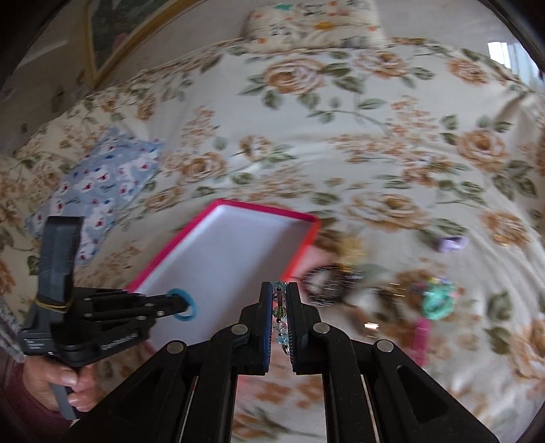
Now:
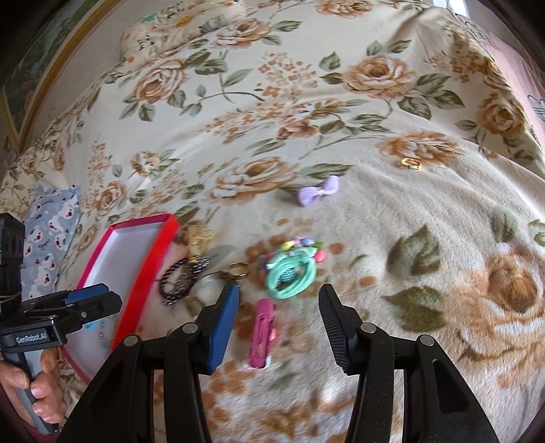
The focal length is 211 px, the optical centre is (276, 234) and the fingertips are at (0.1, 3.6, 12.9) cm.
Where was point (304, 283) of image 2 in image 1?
[446, 311]
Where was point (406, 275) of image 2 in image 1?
[494, 318]
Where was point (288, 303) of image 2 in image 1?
[433, 323]
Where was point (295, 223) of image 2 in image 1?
[434, 263]
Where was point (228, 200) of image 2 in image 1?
[371, 223]
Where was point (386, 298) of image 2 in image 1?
[485, 330]
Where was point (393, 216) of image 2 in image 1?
[492, 278]
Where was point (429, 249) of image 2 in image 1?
[506, 305]
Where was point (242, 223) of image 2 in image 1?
[391, 250]
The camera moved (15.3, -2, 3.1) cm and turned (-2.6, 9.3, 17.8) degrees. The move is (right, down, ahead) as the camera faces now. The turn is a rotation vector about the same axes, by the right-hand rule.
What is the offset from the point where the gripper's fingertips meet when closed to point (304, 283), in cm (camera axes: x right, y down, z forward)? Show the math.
Match in image 1: (446, 311)
Lens distortion: too large to triangulate
Depth by eye ≈ 16.6 cm
Right of the camera ≈ 2.3 cm
Down from the camera ≈ 4.0 cm
Offset = (right, down, depth) - fingertips = (2.3, 4.0, 16.6) - (0.1, 3.6, 12.9) = (2.2, 0.4, 3.7) cm
Would the fingertips close on that exact spot? no
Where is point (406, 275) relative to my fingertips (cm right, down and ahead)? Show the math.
Match in image 1: (494, 318)
Lens distortion: too large to triangulate
Depth by eye ≈ 14.0 cm
Right of the camera ≈ 10.3 cm
Down from the camera ≈ 3.2 cm
Offset = (right, down, depth) - fingertips = (10.3, 3.2, 14.0) - (0.1, 3.6, 12.9) = (10.2, -0.4, 1.1) cm
Would the fingertips close on that exact spot? no
